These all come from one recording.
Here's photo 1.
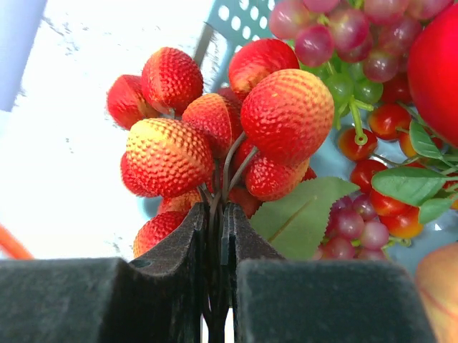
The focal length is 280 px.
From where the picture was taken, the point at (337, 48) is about thirteen centimetres away.
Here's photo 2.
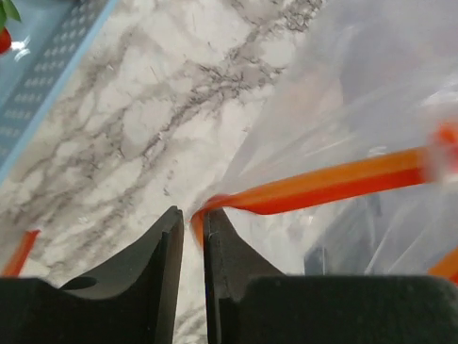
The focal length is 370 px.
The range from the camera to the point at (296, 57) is fifty-six centimetres.
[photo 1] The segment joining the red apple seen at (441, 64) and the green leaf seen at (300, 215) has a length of nine centimetres.
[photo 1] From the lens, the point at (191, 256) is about eight centimetres away.
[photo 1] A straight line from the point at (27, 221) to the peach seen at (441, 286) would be fifty-four centimetres long.
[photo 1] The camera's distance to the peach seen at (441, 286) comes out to fourteen centimetres.
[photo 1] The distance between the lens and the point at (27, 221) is forty-five centimetres.
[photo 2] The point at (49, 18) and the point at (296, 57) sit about thirty-six centimetres from each other.
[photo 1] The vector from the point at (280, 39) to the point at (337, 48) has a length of three centimetres.
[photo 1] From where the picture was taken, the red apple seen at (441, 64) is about eleven centimetres away.
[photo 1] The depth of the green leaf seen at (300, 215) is fifteen centimetres.
